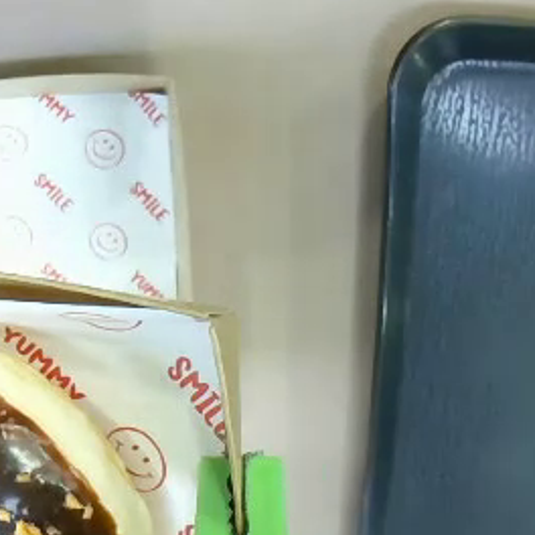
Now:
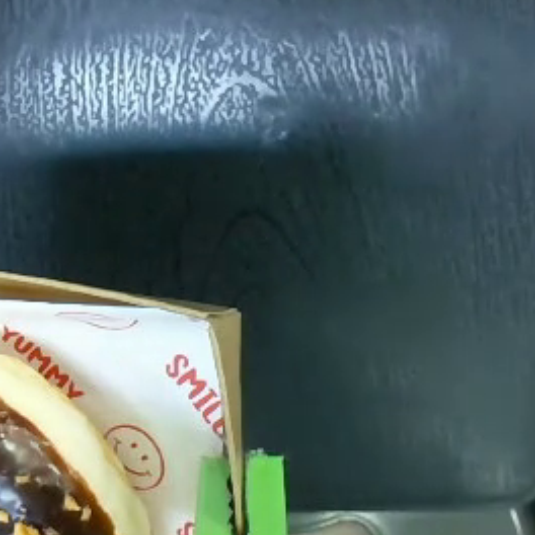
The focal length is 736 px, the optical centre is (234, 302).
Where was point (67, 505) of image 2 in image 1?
moved
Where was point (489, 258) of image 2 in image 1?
out of view
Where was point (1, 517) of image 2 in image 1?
moved
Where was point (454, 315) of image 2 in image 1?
out of view
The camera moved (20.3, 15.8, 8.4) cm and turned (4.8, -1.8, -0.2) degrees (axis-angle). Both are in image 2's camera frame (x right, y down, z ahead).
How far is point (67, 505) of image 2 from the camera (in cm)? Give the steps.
Same point in image 1: it moved, so can't triangulate
Depth ≈ 13.7 cm
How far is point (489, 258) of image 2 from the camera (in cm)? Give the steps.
Same point in image 1: out of view, so can't triangulate
Depth ≈ 27.2 cm
